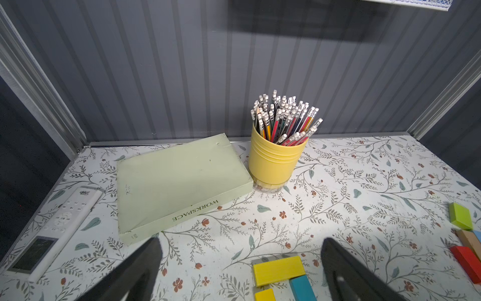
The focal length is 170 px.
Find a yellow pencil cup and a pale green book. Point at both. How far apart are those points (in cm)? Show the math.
Yellow pencil cup: pixel (273, 159), depth ≈ 33.0 cm
Pale green book: pixel (176, 182), depth ≈ 36.8 cm
Offset across the image ≈ 21.0 cm
Depth offset = 36.8 − 33.0 = 3.8 cm
Total distance = √(offset across the image² + depth offset²) = √(21.0² + 3.8²) = 21.3 cm
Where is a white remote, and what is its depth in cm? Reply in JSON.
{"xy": [54, 242], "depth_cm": 29.2}
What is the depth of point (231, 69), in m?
0.438
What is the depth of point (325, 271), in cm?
9.1
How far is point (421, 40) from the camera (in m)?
0.458
